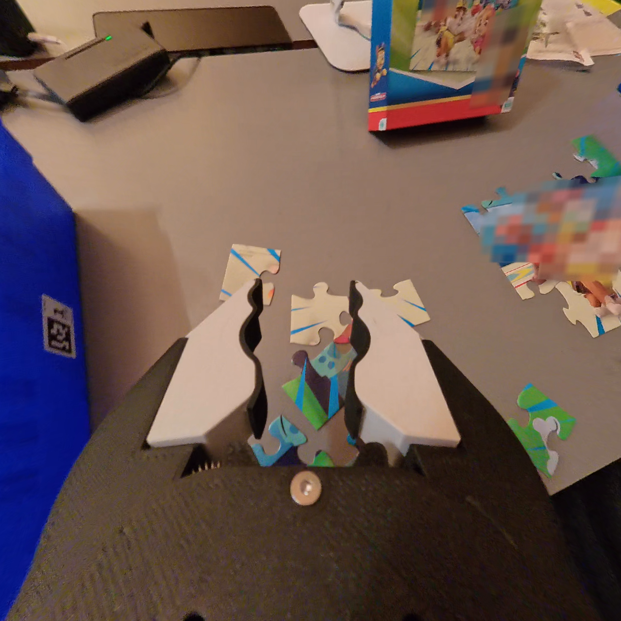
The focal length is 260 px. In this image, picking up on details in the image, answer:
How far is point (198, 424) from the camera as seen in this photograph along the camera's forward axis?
65mm

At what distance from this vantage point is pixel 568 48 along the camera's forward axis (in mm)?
424

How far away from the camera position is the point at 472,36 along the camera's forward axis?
0.272 m

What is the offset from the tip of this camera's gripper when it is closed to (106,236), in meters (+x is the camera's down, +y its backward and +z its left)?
(-0.054, -0.087, 0.188)

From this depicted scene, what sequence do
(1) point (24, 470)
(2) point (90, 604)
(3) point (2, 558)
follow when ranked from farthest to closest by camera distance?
(1) point (24, 470)
(3) point (2, 558)
(2) point (90, 604)

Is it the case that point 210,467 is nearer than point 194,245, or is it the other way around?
point 210,467

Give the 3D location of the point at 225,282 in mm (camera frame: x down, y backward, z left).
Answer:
(-25, -236, 76)

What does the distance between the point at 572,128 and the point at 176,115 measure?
1.736ft

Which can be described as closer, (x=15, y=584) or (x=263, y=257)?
(x=15, y=584)

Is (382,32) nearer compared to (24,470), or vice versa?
(24,470)

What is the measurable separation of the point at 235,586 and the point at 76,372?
21.4cm

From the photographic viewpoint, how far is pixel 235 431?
6.7cm

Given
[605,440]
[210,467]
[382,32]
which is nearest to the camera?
[210,467]

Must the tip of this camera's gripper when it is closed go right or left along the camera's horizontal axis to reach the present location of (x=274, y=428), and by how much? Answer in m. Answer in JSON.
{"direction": "left", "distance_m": 0.027}

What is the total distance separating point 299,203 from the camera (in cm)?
27.6

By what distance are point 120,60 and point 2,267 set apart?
11.45 inches

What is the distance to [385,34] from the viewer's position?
0.839ft

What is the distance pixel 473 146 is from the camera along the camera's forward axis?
1.099 ft

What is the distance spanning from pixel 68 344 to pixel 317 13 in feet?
1.840

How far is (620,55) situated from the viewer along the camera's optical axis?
454 mm

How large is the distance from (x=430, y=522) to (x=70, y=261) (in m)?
0.290

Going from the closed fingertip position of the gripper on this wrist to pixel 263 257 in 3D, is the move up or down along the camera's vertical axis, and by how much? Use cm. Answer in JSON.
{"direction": "up", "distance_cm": 3.6}

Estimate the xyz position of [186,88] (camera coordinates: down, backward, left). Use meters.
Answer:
(-0.272, -0.320, 0.152)

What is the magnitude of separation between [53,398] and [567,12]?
944 mm

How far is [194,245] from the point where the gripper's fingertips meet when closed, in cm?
15.1

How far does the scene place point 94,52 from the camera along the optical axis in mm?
285

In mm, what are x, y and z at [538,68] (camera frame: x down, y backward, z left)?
(-385, -415, -363)
